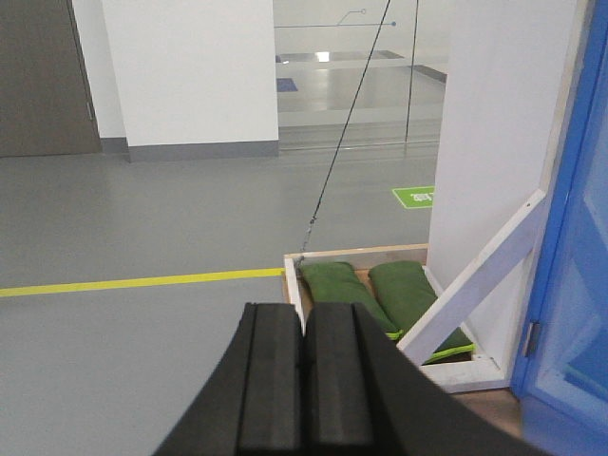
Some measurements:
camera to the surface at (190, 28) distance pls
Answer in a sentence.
The surface at (190, 28) sits 9.4 feet from the camera.

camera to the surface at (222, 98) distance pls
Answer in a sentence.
The surface at (222, 98) sits 10.0 feet from the camera.

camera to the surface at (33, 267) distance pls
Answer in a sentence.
The surface at (33, 267) sits 6.4 feet from the camera.

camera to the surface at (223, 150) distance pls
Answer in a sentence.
The surface at (223, 150) sits 10.5 feet from the camera.

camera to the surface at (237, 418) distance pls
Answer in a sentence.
The surface at (237, 418) sits 0.3 feet from the camera.

